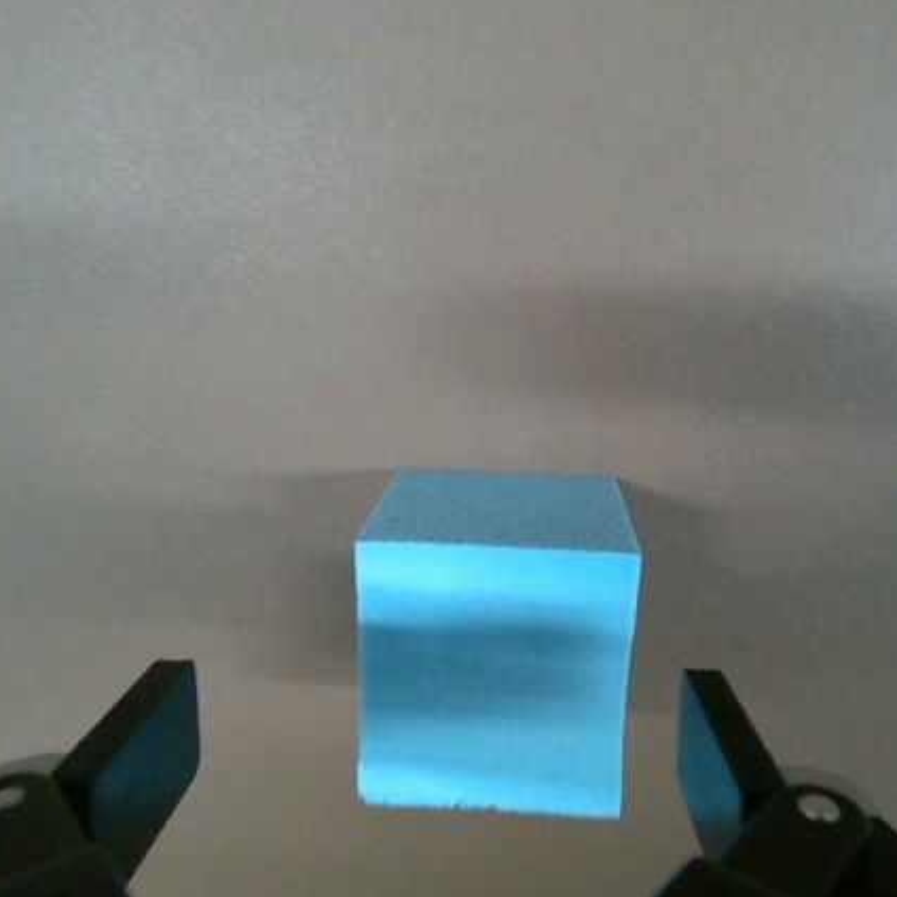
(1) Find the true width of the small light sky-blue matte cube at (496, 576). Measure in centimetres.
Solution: ~5.5 centimetres
